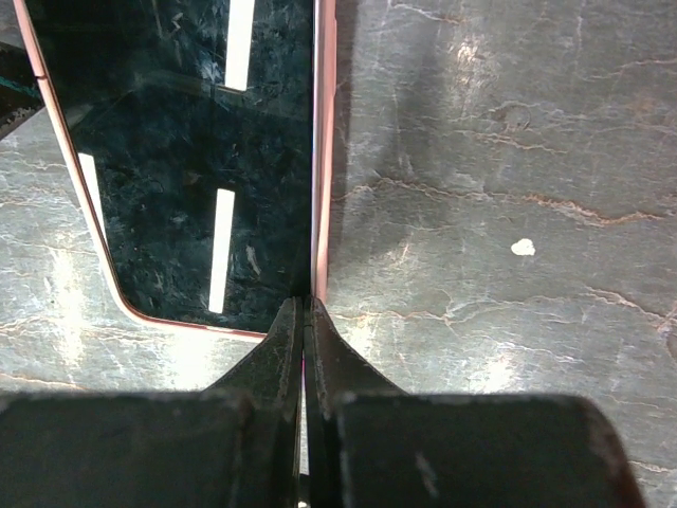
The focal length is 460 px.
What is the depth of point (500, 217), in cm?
13.7
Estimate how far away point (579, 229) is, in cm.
13.5
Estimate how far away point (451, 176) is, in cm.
13.3
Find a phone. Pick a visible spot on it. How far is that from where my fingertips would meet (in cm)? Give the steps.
Where the fingertips would meet: pixel (302, 309), depth ≈ 14.9 cm
Phone: pixel (187, 85), depth ≈ 12.4 cm
Ahead = object depth − fingertip depth = 12.4 − 14.9 = -2.5 cm
Right of the fingertips ≈ -3.1 cm
Down from the fingertips ≈ -6.4 cm
Straight-line distance = √(ahead² + right² + down²) = √((-2.5)² + (-3.1)² + (-6.4)²) = 7.5 cm
